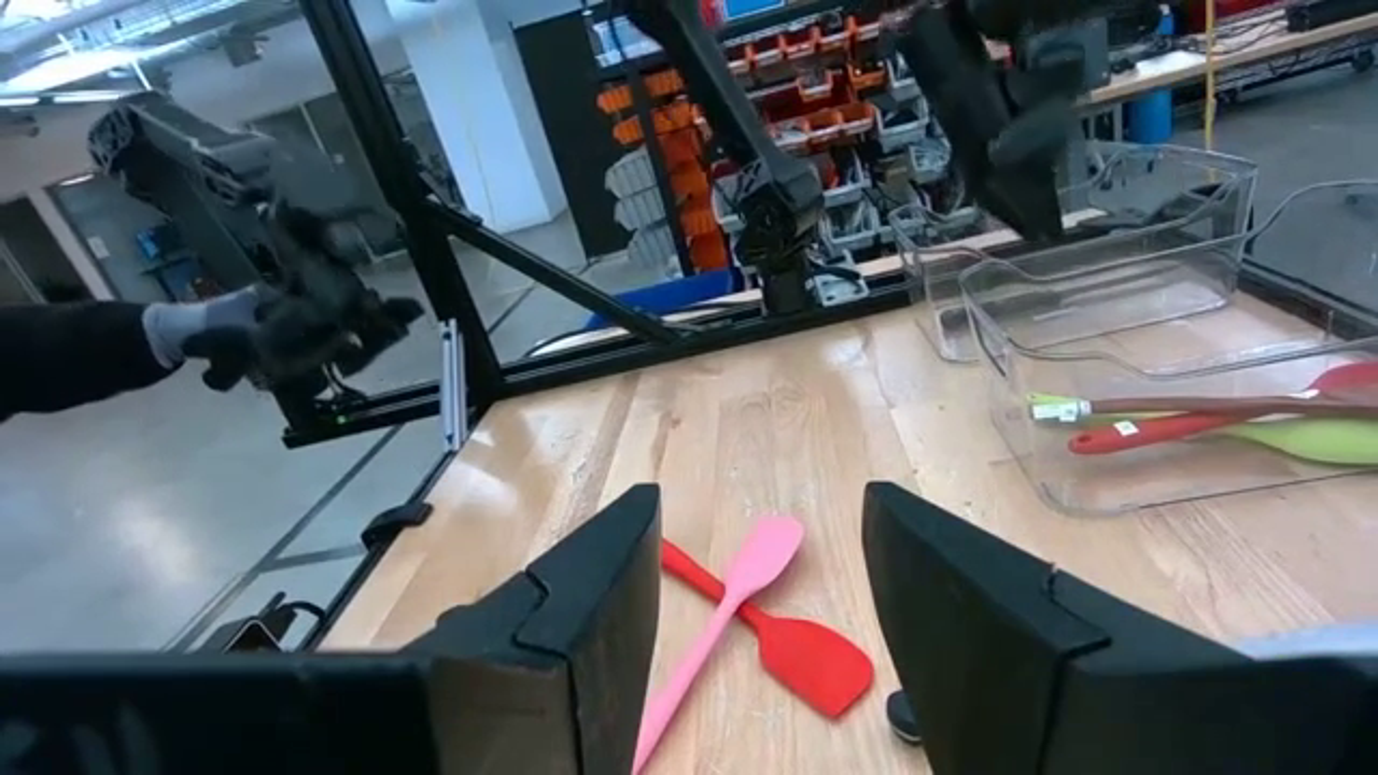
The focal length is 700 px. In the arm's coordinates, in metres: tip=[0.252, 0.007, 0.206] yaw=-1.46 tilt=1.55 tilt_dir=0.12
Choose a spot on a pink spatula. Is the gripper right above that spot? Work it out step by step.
Pink spatula: at (733, 593)
Spot straight below the gripper: below the picture
Gap right in the picture ≈ -0.043 m
Gap up in the picture ≈ 0.230 m
Picture right, in the arm's axes = (cos(yaw), sin(yaw)) = (cos(-1.46), sin(-1.46)) = (0.111, -0.994)
Picture up, in the arm's axes = (-sin(yaw), cos(yaw)) = (0.994, 0.111)
Move = gap right · picture right + gap up · picture up = -0.043 · (0.111, -0.994) + 0.230 · (0.994, 0.111) = (0.224, 0.068) m
Target = tip + move = (0.252, 0.007) + (0.224, 0.068) = (0.476, 0.075) m
Distance to move = √(0.224² + 0.068²) = 0.234 m
Lined up (within 0.02 m)? 0.234 ≥ 0.02, so no
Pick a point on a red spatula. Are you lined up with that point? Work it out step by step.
Red spatula: at (808, 655)
Spot straight below the gripper: below the picture
Gap right in the picture ≈ -0.009 m
Gap up in the picture ≈ 0.183 m
Picture right, in the arm's axes = (cos(yaw), sin(yaw)) = (cos(-1.46), sin(-1.46)) = (0.111, -0.994)
Picture up, in the arm's axes = (-sin(yaw), cos(yaw)) = (0.994, 0.111)
Move = gap right · picture right + gap up · picture up = -0.009 · (0.111, -0.994) + 0.183 · (0.994, 0.111) = (0.181, 0.029) m
Target = tip + move = (0.252, 0.007) + (0.181, 0.029) = (0.433, 0.036) m
Distance to move = √(0.181² + 0.029²) = 0.183 m
Lined up (within 0.02 m)? 0.183 ≥ 0.02, so no
